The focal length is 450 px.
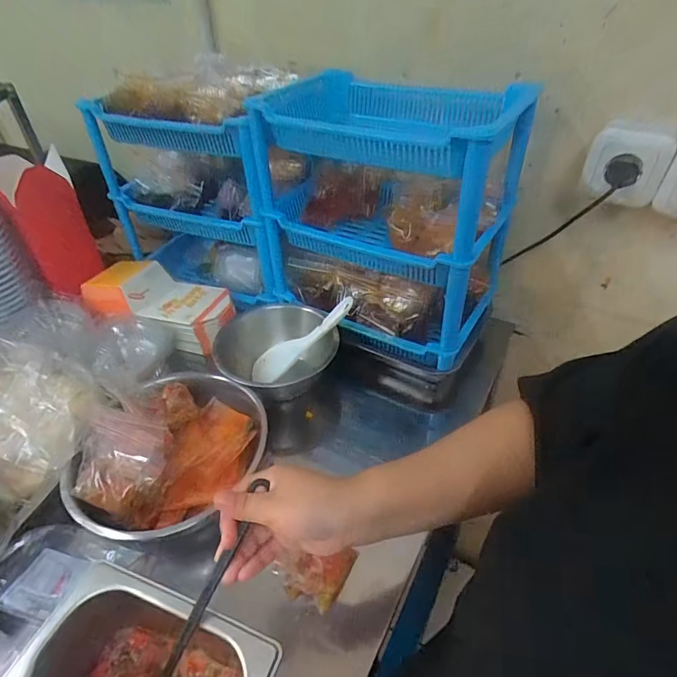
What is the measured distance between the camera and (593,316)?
657 millimetres

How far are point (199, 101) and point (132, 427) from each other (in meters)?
0.43

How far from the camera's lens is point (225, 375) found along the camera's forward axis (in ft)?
1.88

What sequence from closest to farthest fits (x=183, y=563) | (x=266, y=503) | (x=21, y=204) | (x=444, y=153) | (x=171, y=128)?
(x=266, y=503) → (x=444, y=153) → (x=183, y=563) → (x=171, y=128) → (x=21, y=204)

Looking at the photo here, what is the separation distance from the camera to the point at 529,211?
61.1 centimetres

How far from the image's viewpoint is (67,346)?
27.99 inches

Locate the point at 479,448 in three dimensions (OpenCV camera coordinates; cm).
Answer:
(11.7, 9.1, 37.4)

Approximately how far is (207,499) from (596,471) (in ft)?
1.26

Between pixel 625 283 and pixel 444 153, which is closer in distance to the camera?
pixel 444 153

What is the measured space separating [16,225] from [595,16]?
0.79 meters

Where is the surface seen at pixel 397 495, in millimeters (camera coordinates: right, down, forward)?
(47, 125, 357)

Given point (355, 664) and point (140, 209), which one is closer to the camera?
point (355, 664)

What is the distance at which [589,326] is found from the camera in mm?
671

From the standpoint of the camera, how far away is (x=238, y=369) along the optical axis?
694 mm

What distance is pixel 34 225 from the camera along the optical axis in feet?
2.19

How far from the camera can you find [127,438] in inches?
18.32

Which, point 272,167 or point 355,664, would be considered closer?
point 355,664

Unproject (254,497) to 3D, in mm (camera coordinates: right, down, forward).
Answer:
(-67, 125, 355)

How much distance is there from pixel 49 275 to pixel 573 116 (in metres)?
0.76

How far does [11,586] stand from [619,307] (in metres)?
0.79

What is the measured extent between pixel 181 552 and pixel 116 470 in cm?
11.3

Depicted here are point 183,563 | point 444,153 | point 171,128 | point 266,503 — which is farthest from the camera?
point 171,128

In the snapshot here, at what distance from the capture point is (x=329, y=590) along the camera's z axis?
435 mm
